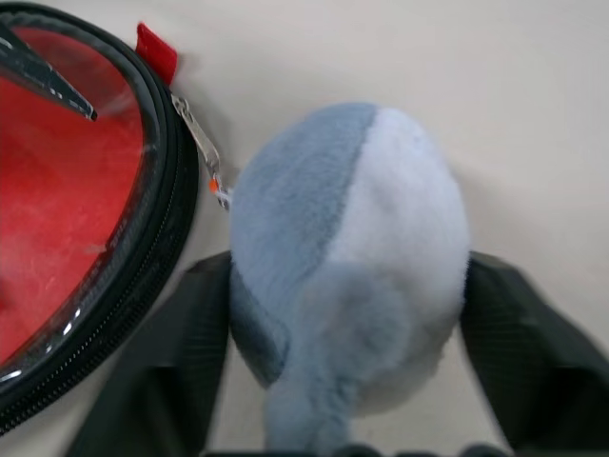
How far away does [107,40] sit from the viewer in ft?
0.585

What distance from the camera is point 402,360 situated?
7.1cm

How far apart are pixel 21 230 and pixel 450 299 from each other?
0.158 meters

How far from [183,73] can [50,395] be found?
15.3 centimetres

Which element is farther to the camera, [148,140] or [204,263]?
[148,140]

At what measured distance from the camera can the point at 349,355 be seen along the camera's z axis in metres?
0.067

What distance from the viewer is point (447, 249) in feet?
0.259

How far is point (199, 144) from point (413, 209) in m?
0.115

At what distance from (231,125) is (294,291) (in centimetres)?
12.4

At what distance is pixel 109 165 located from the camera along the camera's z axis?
154 millimetres

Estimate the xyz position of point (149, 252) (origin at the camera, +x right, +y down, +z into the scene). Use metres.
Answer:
(-0.055, 0.009, 0.138)

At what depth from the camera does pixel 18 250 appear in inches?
5.63

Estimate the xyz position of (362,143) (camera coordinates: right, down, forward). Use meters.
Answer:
(0.013, -0.018, 0.079)

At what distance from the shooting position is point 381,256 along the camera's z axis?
0.073 meters

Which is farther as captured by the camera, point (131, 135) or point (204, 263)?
point (131, 135)

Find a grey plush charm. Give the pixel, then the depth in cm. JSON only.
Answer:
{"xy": [352, 258], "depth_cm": 7.1}

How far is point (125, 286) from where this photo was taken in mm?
132
